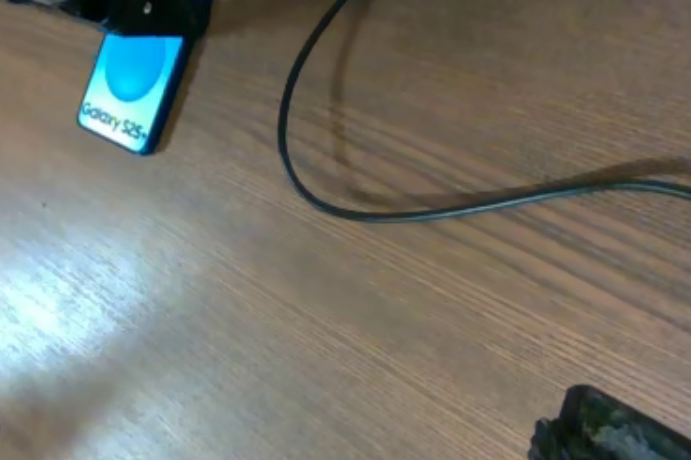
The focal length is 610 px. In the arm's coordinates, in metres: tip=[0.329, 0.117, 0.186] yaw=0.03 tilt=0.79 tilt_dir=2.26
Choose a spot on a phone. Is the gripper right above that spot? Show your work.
Phone: at (132, 70)
Where the gripper would land: (513, 336)
Error right in the image ~ -0.223 m
Error up in the image ~ 0.160 m
Image right, in the arm's axes = (cos(yaw), sin(yaw)) = (cos(0.03), sin(0.03)) = (1.000, 0.030)
Image up, in the arm's axes = (-sin(yaw), cos(yaw)) = (-0.030, 1.000)
Move = error right * image right + error up * image up = -0.223 * (1.000, 0.030) + 0.160 * (-0.030, 1.000) = (-0.228, 0.153) m
New position = tip + move = (0.329, 0.117) + (-0.228, 0.153) = (0.101, 0.270) m
Distance to move = sqrt((-0.228)**2 + 0.153**2) = 0.275 m
Lined up (within 0.02 m)? 0.275 >= 0.02, so no
